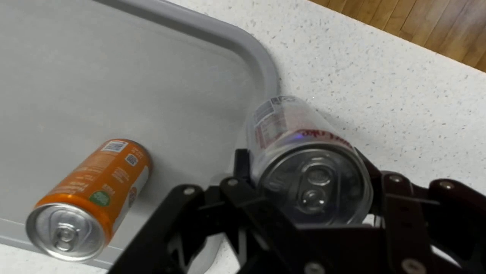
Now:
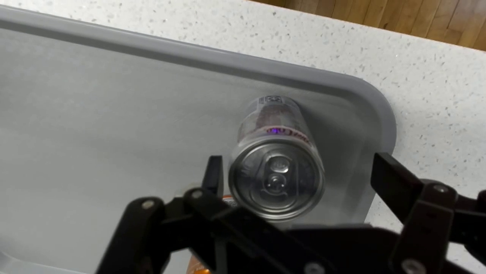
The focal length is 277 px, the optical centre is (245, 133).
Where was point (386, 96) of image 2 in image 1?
[276, 56]
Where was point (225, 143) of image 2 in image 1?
[117, 84]
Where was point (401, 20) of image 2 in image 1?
[360, 15]
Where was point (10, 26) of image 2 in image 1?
out of view
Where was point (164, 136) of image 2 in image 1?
[52, 69]
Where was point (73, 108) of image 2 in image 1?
out of view
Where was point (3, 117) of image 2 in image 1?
out of view
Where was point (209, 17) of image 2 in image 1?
out of view
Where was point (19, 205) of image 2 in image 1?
out of view
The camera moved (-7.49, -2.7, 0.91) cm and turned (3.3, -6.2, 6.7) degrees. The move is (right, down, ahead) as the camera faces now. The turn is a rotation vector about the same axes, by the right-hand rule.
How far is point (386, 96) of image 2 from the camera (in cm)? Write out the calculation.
Match in image 1: (276, 56)
Lens distortion: small
With the camera's turn undone = (276, 56) rotated by (-3.3, 6.2, -6.7) degrees = (298, 67)
Shift in x = 298 − 386 = -88 px
Pixels from centre = 298 − 245 = 53 px
Depth = (focal length × move right − pixels from centre × move ahead) / shift = (277 × (-7.49) − 53 × 0.91) / (-88) = (-2074.73 − 48.23) / (-88) = -2122.96 / (-88) = 24.1 cm
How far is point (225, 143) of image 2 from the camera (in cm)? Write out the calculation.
Match in image 1: (117, 84)
Lens distortion: small
With the camera's turn undone = (117, 84) rotated by (-3.3, 6.2, -6.7) degrees = (149, 115)
Shift in x = 149 − 225 = -76 px
Pixels from centre = 149 − 245 = -96 px
Depth = (focal length × move right − pixels from centre × move ahead) / shift = (277 × (-7.49) − (-96) × 0.91) / (-76) = (-2074.73 − (-87.36)) / (-76) = -1987.37 / (-76) = 26.1 cm
